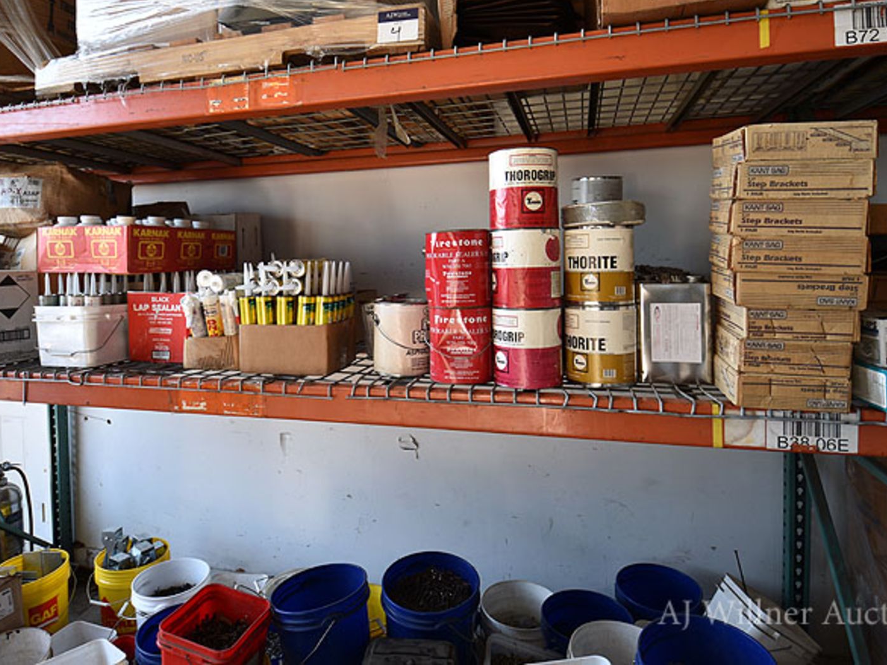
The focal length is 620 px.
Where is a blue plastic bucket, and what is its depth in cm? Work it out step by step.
Position in the image: (698, 645)
Opposite edges: (637, 640), (771, 654)
Apparent span = √((771 - 637)² + (654 - 640)²) = 135 px
True span ≈ 30.9 cm
Depth = focal length × true span / apparent span = 620 × 30.9 / 135 = 141.9 cm
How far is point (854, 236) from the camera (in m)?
1.079
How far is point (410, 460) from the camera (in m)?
2.089
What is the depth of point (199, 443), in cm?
232.0
